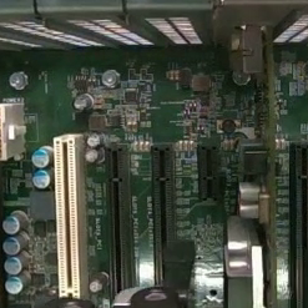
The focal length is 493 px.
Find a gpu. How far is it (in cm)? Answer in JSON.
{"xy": [251, 299], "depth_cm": 14.7}
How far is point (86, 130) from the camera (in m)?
0.22
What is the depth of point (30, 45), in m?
0.20
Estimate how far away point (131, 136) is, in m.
0.22
